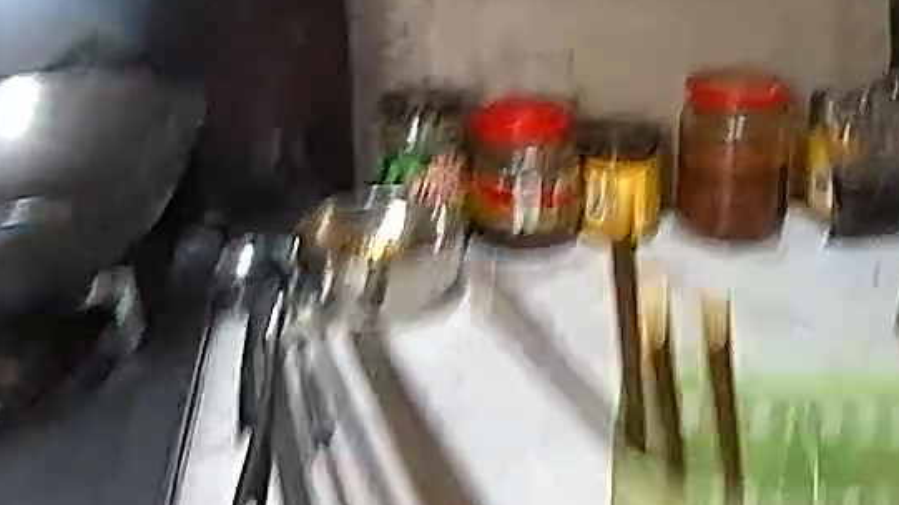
The steel bowl at (379, 254) is approximately 11.8 centimeters in width.
The camera sees the steel bowl at (379, 254) at a depth of 71.7 centimeters.
